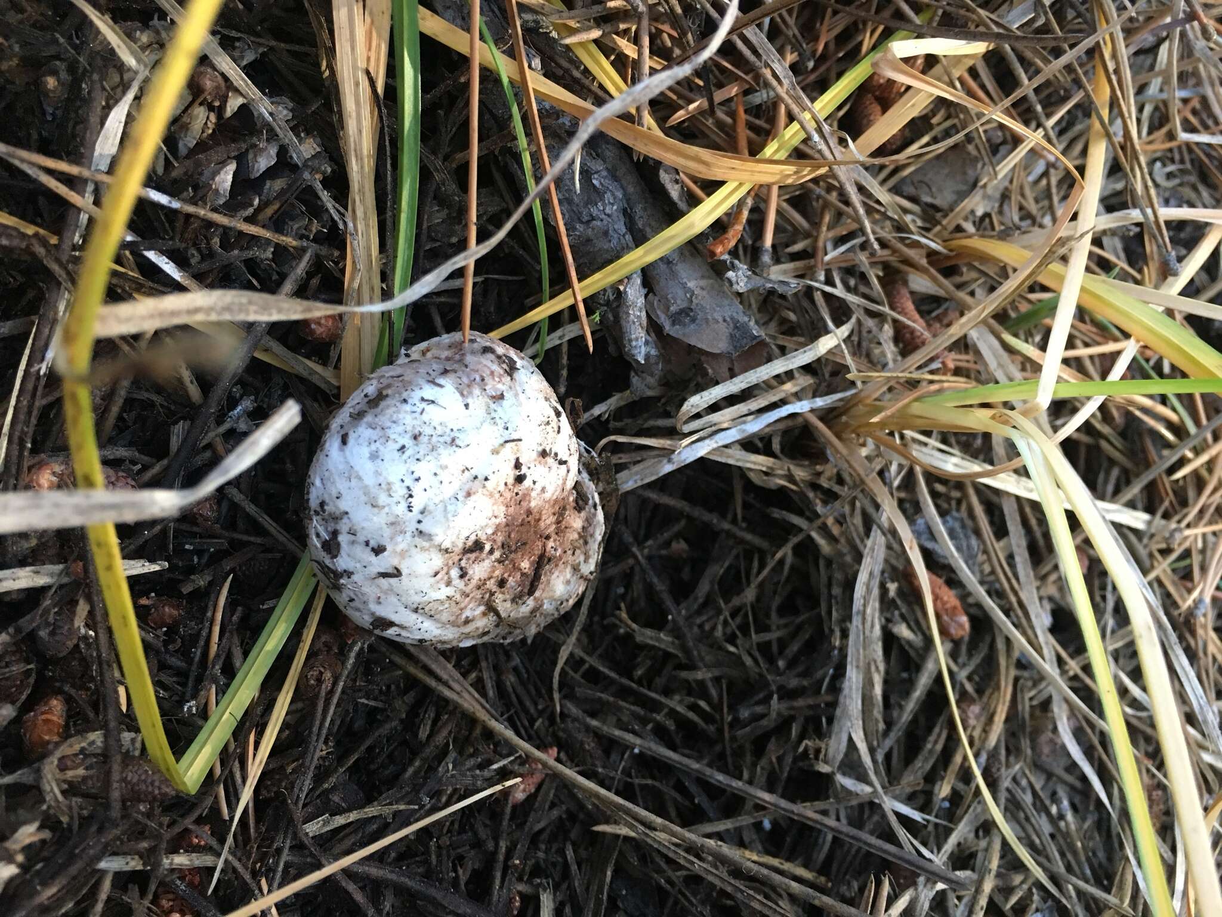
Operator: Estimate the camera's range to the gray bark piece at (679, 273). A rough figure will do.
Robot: The scene depth at the gray bark piece at (679, 273) is 140 millimetres.
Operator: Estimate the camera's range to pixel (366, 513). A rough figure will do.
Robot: The scene depth at pixel (366, 513) is 113 millimetres.
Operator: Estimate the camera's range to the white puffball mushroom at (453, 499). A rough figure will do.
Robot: The scene depth at the white puffball mushroom at (453, 499) is 115 millimetres.
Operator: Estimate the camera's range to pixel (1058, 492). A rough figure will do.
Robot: The scene depth at pixel (1058, 492) is 125 millimetres.
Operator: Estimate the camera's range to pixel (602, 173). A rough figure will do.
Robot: The scene depth at pixel (602, 173) is 135 millimetres.
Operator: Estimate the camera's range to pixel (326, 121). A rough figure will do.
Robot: The scene depth at pixel (326, 121) is 128 millimetres.
